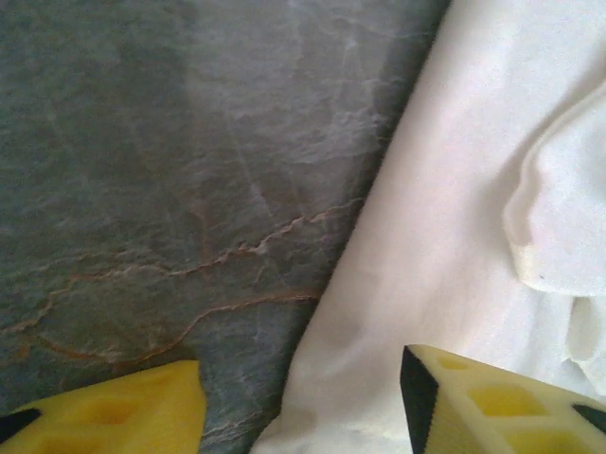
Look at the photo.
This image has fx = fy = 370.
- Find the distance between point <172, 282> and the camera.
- 7.9 cm
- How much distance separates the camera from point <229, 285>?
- 8.5 cm
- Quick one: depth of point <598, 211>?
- 11.5 cm
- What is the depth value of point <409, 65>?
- 8.2 cm
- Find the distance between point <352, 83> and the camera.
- 7.8 cm
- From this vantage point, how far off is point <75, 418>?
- 6.3 cm
